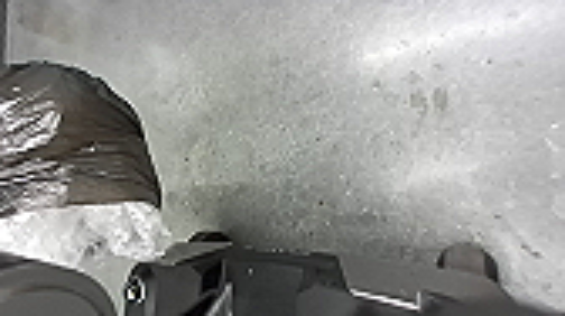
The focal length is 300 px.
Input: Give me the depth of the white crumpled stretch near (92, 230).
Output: The white crumpled stretch near (92, 230) sits about 455 millimetres away.
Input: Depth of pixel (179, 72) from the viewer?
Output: About 1011 millimetres.
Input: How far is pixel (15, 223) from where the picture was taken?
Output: Approximately 401 millimetres.
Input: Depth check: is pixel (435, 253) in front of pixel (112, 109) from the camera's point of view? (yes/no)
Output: no
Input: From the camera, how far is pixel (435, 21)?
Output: 588 millimetres from the camera.
